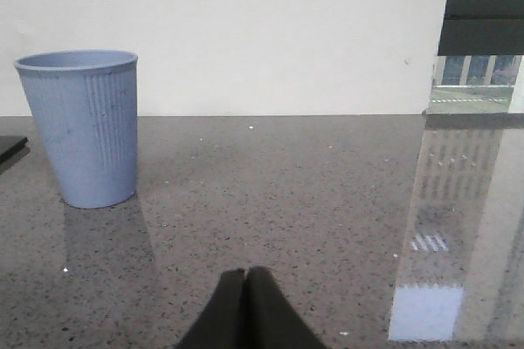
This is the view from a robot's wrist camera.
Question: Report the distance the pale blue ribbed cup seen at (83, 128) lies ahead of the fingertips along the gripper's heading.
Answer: ~192 mm.

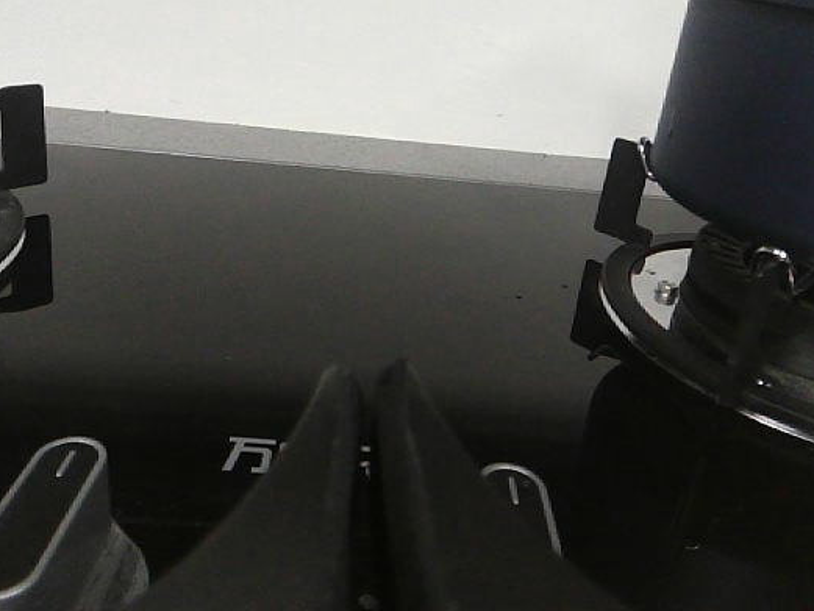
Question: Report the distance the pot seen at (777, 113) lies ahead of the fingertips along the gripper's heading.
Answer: ~144 mm.

